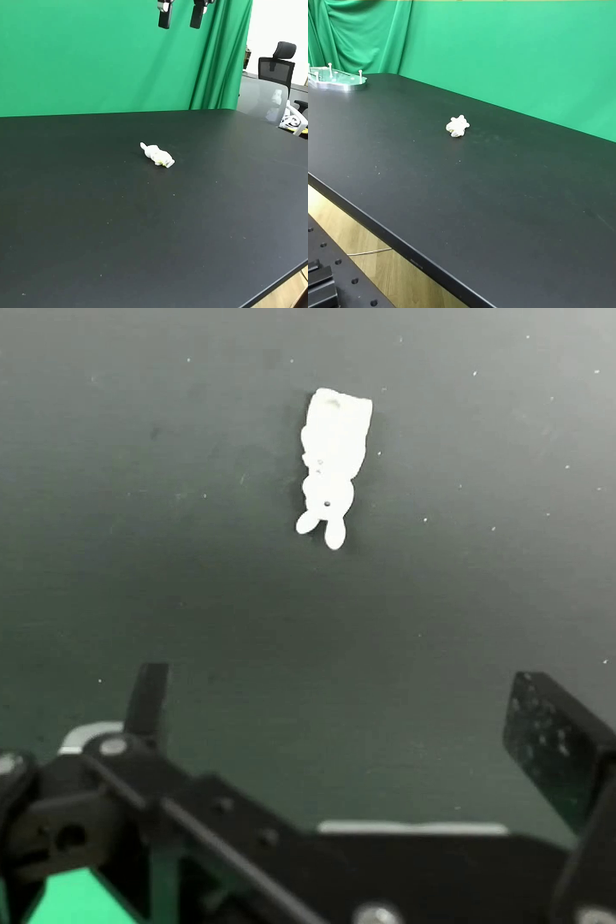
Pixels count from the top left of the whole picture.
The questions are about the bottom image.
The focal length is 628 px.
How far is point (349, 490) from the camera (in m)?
0.409
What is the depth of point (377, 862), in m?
0.089
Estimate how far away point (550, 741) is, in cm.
14.0
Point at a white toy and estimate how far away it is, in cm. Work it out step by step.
Pixel: (335, 448)
Opposite edges: (311, 529), (345, 393)
Span in pixels = √((345 − 311)² + (529 − 393)²) = 140 px
True span ≈ 9.1 cm
Depth = focal length × true span / span in pixels = 628 × 9.1 / 140 = 40.8 cm
